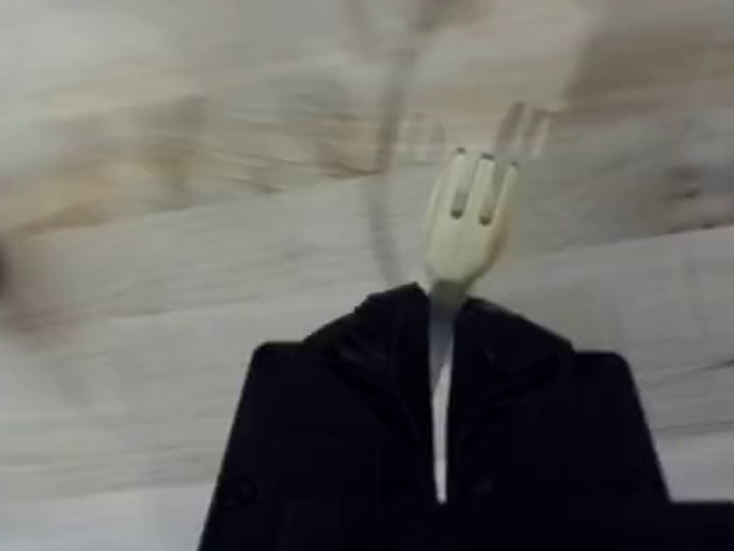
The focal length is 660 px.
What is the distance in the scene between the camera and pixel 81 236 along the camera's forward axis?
0.32 meters

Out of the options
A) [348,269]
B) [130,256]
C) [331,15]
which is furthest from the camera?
[130,256]

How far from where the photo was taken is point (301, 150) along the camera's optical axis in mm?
283

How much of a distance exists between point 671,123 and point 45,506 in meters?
0.36

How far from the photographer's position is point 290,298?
30.5 cm

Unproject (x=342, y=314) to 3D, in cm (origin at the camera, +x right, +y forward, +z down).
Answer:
(-1.0, 30.1, 1.7)

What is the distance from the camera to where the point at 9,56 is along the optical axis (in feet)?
0.98

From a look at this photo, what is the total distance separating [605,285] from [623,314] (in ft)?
0.05

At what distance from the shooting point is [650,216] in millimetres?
260

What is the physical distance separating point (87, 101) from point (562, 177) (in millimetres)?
206

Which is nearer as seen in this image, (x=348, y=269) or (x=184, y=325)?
(x=348, y=269)

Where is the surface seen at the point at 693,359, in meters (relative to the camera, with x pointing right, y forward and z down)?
(0.141, 0.272, 0.036)

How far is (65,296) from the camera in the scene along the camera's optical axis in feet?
1.08

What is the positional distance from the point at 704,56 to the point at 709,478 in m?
0.18

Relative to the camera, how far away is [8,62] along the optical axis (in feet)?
0.98

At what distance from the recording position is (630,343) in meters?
0.28

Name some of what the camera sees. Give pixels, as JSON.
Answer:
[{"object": "fork", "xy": [463, 225]}]

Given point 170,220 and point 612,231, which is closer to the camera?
point 612,231
